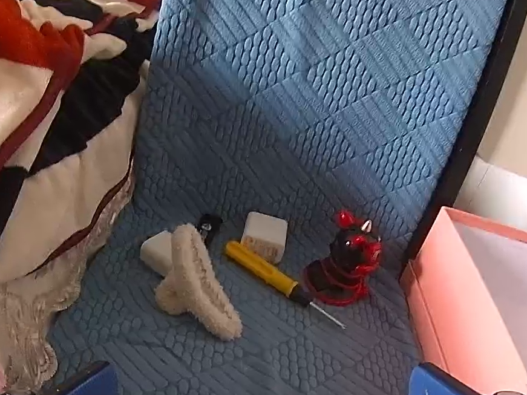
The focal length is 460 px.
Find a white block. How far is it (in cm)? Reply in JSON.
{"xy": [157, 250], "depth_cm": 45.4}
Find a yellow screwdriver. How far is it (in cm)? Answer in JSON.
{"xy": [266, 271], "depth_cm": 49.0}
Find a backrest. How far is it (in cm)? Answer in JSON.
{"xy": [327, 32], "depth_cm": 42.6}
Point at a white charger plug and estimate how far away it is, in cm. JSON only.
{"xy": [266, 236], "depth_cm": 51.9}
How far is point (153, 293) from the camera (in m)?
0.441
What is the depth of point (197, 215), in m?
0.552
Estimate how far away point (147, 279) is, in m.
0.452
